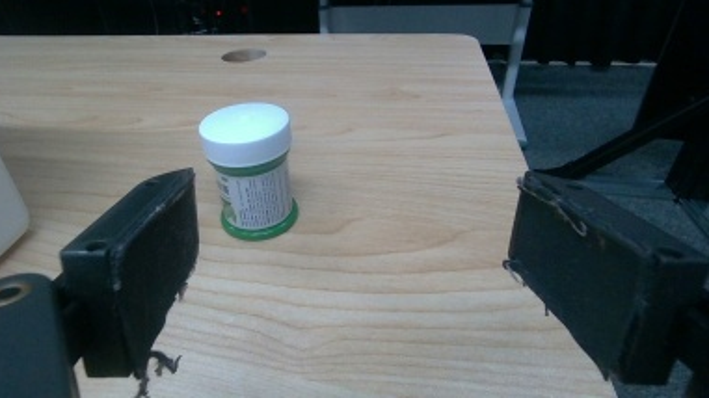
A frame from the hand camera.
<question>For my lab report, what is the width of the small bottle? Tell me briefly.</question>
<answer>About 31 millimeters, judging by the image.</answer>
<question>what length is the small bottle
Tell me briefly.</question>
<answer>Probably 63 millimeters.</answer>
